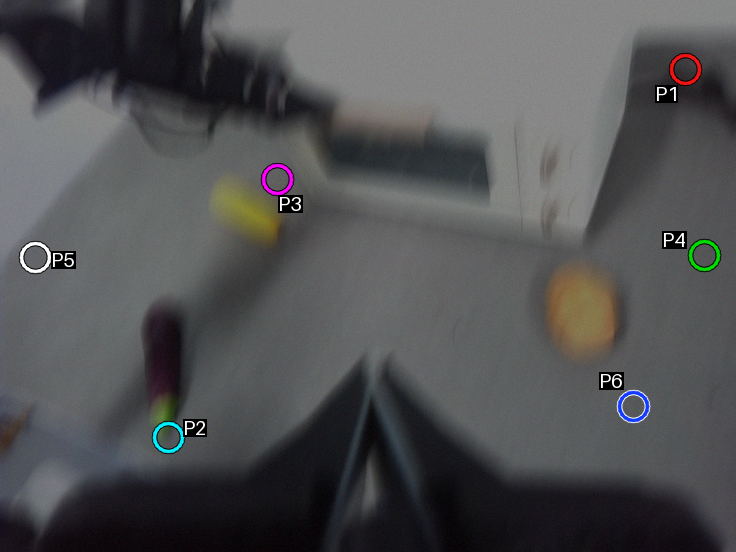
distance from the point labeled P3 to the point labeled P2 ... 39.6 centimeters.
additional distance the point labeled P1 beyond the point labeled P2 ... 9.7 centimeters.
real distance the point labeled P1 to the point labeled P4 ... 30.3 centimeters.
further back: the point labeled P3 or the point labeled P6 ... The point labeled P3.
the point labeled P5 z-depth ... 84.6 centimeters.
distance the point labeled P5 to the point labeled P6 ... 88.5 centimeters.
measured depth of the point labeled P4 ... 55.2 centimeters.
